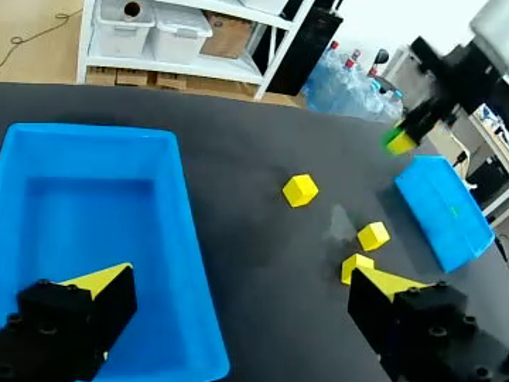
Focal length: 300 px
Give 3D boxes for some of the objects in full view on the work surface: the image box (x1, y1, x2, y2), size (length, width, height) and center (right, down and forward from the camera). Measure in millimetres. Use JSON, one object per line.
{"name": "yellow cube", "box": [283, 174, 318, 208], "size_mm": [34, 28, 29], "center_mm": [60, 2, 397]}

